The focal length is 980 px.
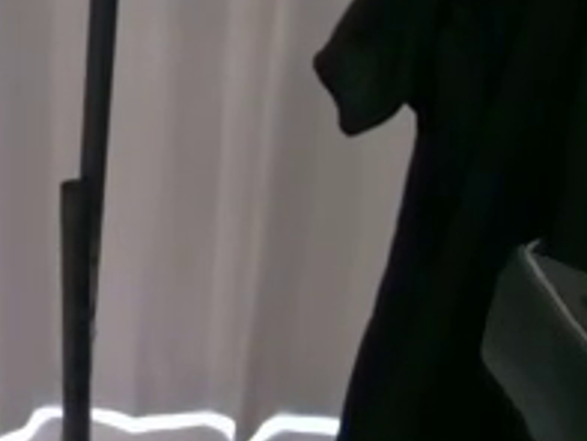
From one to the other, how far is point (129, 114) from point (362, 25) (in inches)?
25.54

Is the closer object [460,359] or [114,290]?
[460,359]

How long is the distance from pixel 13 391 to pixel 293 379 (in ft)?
1.588

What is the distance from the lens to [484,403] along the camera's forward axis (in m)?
0.929

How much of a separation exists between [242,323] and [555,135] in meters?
0.867

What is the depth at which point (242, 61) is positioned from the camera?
4.831ft

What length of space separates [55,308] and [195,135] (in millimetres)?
379

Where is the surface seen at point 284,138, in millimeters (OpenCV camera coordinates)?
(-19, -121, 1511)

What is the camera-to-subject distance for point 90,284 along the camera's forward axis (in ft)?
2.568

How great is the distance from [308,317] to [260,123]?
0.349 m

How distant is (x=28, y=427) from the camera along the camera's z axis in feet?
5.299

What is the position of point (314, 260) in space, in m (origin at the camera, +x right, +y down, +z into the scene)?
(0.028, 0.067, 1.606)

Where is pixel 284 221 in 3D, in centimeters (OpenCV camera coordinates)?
(-1.8, 0.4, 156.4)

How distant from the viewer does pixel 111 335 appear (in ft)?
5.343

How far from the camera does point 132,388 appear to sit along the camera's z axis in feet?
5.501

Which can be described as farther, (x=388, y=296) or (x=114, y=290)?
(x=114, y=290)

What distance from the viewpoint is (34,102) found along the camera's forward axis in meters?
1.429

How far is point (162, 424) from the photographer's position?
1.691 m

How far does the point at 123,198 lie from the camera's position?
152.1 cm

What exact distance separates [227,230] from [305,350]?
262 millimetres
